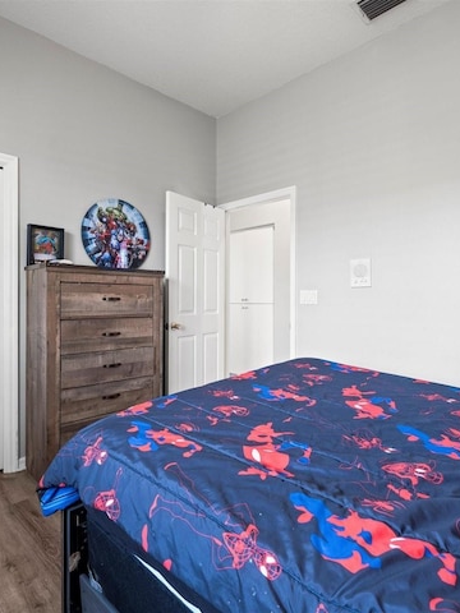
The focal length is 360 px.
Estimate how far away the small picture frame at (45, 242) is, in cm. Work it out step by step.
Opposite edges: (31, 223), (31, 265)
True size: about 28.8 cm
Size in the image = 265 - 223 = 42 px
Distance from the camera = focal length * true size / size in the image = 360 * 28.8 / 42 = 246.9 cm
